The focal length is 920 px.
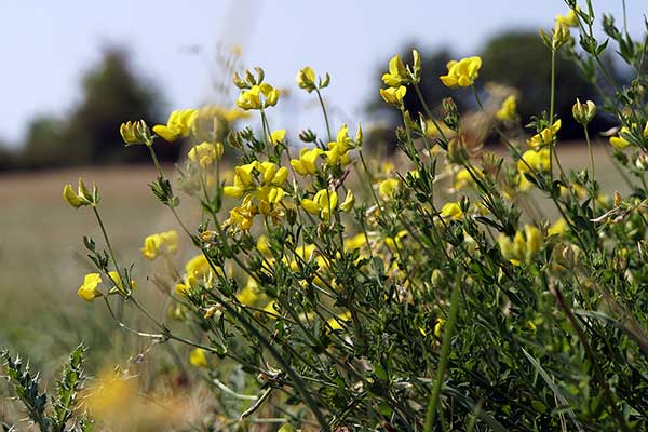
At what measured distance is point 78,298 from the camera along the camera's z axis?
16.5 ft

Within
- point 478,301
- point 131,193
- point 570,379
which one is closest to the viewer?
point 570,379

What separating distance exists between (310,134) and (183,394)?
101 cm

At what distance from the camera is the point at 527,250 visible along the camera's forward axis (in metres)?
1.13

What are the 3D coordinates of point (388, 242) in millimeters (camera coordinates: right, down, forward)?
(147, 61, 2102)

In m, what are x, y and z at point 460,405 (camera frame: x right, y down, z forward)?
(0.25, 0.34, 1.66)

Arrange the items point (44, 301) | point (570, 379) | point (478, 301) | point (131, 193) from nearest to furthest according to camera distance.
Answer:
point (570, 379) < point (478, 301) < point (44, 301) < point (131, 193)

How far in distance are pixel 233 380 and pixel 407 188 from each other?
3.51 ft

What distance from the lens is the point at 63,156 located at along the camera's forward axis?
152ft

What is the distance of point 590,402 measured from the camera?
1157mm

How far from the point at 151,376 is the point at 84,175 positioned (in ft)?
98.2

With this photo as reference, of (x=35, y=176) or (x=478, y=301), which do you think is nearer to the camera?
(x=478, y=301)

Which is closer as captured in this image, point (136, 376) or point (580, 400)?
point (580, 400)

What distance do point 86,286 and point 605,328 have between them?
3.10ft

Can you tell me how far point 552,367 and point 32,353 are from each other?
9.52 ft

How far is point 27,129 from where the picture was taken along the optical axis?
54.4 metres

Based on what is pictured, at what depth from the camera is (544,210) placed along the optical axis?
4.96 metres

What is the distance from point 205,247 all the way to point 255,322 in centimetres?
25

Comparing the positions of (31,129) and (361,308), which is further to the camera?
(31,129)

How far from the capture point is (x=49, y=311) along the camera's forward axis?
13.7ft

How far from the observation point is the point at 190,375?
2902mm

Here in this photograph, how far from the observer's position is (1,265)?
7.80m

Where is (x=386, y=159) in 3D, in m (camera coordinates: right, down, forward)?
(0.21, -0.19, 3.09)
